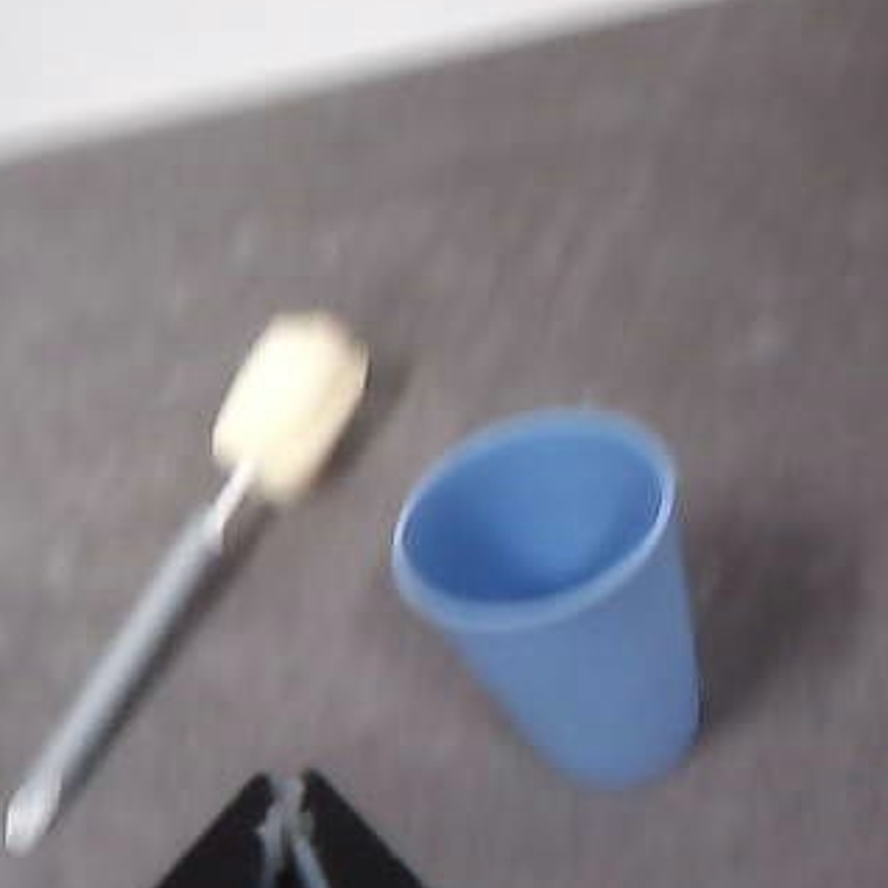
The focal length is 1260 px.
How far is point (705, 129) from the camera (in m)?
0.64
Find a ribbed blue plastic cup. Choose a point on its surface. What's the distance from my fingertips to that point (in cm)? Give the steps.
Where the fingertips would meet: pixel (286, 805), depth ≈ 13.4 cm
Ribbed blue plastic cup: pixel (534, 551), depth ≈ 41.9 cm
Ahead = object depth − fingertip depth = 41.9 − 13.4 = 28.5 cm
Right of the fingertips ≈ 8.2 cm
Down from the fingertips ≈ -3.0 cm
Straight-line distance = √(ahead² + right² + down²) = √(28.5² + 8.2² + (-3.0)²) = 29.8 cm
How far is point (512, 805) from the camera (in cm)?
42.8
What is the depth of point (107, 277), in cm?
82.4
